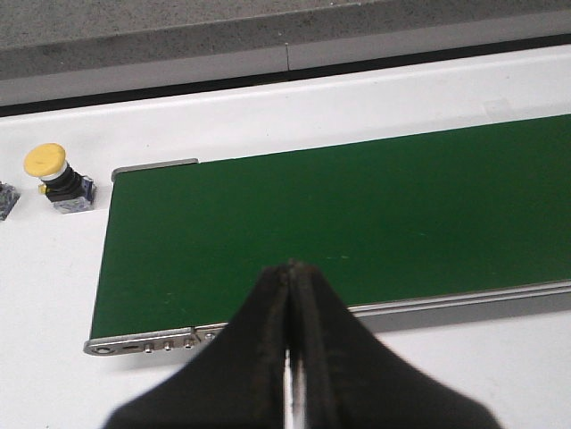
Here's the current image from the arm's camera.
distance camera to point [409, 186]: 362 millimeters
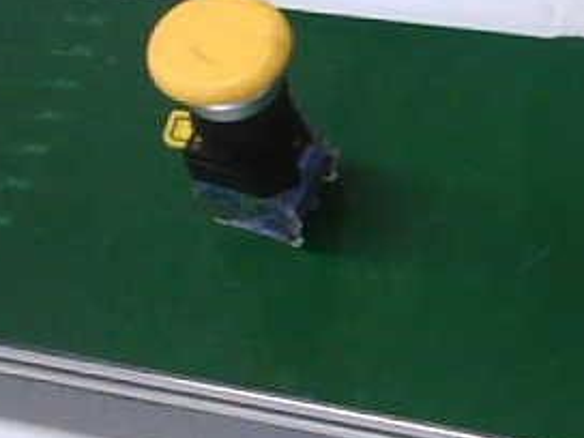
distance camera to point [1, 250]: 349 millimeters
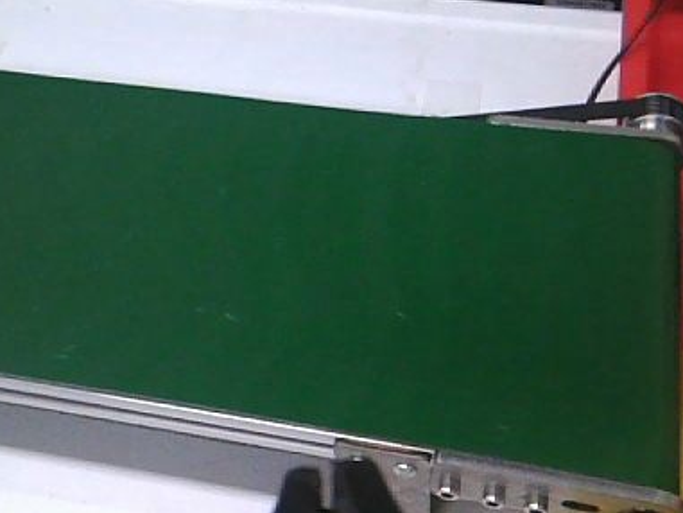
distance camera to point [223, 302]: 326 millimeters
